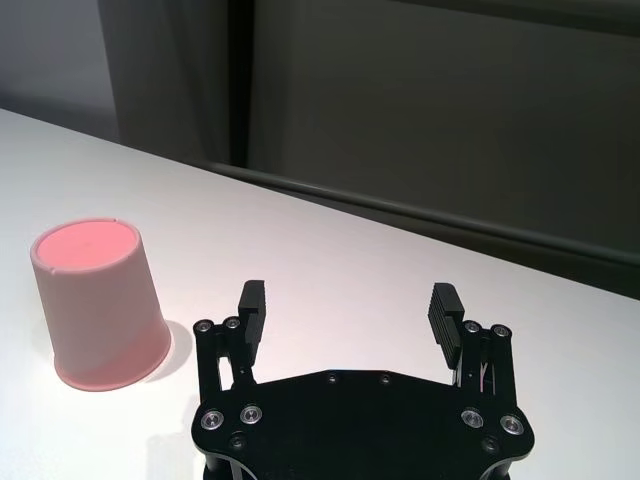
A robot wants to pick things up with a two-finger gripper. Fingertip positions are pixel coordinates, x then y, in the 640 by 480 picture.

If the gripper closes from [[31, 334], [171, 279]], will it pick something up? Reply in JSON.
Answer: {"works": true}

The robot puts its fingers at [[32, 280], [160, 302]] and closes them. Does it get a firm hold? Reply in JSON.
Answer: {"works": true}

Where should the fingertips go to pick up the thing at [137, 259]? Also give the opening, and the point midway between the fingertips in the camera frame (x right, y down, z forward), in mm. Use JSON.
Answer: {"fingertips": [[16, 310], [168, 273]], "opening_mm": 75, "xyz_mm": [-124, 26, 218]}

